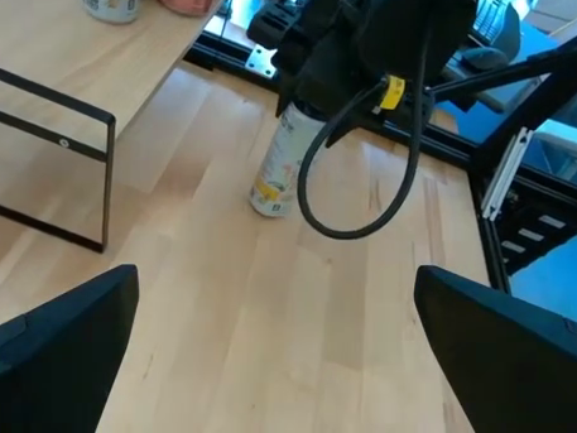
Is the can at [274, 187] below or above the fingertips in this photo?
In the photo, the can at [274, 187] is above the fingertips.

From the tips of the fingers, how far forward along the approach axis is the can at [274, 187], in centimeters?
I'd say 36.3 cm.

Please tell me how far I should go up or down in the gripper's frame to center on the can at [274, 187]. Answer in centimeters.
Move 8.3 cm down.

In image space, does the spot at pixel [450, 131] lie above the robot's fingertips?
Yes.

